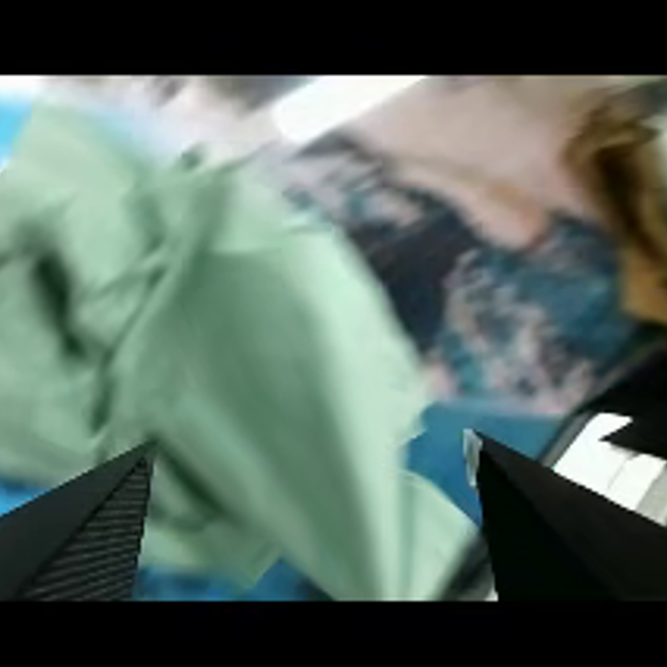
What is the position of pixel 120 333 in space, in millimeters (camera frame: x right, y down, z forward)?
(-121, 0, 425)

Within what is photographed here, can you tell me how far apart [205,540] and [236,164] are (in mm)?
239

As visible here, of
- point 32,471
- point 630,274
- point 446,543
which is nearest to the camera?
point 32,471

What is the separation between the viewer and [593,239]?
74.9 cm

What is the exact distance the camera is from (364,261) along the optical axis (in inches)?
21.84

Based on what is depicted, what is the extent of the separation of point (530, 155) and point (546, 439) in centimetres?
26.0

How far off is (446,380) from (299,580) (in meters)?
0.20

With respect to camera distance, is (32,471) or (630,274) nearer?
(32,471)

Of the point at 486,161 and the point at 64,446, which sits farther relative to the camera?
the point at 486,161

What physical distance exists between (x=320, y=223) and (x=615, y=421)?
0.37 meters

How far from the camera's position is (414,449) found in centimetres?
55.3

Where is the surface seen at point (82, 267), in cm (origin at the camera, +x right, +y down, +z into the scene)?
(-13.7, -3.6, 40.7)

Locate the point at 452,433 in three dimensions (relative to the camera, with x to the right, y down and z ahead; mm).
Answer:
(92, 77, 583)

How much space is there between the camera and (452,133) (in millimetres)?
636

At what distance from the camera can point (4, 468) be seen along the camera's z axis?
37.2cm

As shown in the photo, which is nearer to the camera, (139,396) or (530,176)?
(139,396)

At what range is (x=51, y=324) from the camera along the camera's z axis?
396mm

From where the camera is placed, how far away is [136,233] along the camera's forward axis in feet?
1.41

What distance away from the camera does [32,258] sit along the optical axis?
0.39m

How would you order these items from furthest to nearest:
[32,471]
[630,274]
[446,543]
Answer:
1. [630,274]
2. [446,543]
3. [32,471]

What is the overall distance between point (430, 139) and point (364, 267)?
0.454ft

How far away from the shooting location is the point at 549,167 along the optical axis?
2.353ft

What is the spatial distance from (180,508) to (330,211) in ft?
0.79
